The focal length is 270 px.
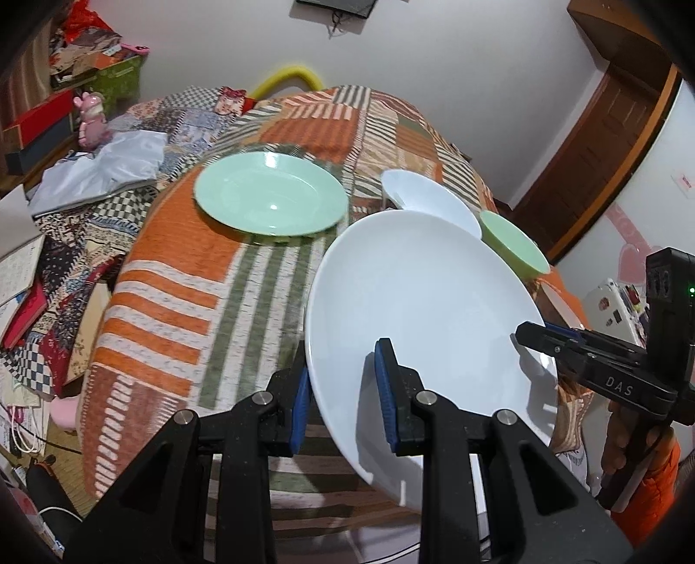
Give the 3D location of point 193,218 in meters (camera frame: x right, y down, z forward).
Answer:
(-0.160, -0.064, 0.237)

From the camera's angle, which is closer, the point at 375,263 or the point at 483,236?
the point at 375,263

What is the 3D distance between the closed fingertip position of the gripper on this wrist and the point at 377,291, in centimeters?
3.6

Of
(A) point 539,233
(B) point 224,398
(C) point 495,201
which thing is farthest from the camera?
(C) point 495,201

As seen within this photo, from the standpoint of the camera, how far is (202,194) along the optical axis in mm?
247

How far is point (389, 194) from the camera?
0.27 m

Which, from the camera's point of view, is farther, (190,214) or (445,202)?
(445,202)

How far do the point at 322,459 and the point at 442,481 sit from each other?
4.48 inches

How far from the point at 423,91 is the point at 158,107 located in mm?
1483

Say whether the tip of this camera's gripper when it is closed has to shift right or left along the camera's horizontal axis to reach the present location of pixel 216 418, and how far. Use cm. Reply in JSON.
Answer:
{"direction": "left", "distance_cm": 4.2}

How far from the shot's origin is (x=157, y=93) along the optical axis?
100.4 cm

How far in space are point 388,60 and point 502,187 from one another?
1547mm

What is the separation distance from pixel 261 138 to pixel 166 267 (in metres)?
0.33

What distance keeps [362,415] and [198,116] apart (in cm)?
101.4

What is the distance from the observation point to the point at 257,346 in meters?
0.18

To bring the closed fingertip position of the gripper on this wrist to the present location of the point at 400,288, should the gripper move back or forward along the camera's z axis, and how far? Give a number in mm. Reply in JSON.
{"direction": "forward", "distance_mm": 26}

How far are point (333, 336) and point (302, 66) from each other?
1.63m

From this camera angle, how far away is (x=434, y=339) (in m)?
0.15

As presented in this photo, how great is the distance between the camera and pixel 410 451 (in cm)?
6.4

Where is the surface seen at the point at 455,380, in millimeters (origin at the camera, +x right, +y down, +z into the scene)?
(64, 60, 143)

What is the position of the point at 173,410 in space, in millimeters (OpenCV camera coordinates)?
(-108, 81, 125)

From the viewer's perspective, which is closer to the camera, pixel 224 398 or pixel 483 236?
pixel 224 398

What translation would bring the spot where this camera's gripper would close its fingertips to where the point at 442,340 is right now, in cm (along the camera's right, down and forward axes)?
(5.8, 0.3, 2.5)

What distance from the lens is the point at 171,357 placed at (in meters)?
0.15

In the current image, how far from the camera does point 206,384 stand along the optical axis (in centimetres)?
14.6

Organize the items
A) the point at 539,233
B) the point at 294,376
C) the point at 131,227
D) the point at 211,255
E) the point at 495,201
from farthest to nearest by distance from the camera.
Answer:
the point at 495,201 > the point at 539,233 > the point at 131,227 > the point at 211,255 > the point at 294,376

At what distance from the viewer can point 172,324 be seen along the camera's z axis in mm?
162
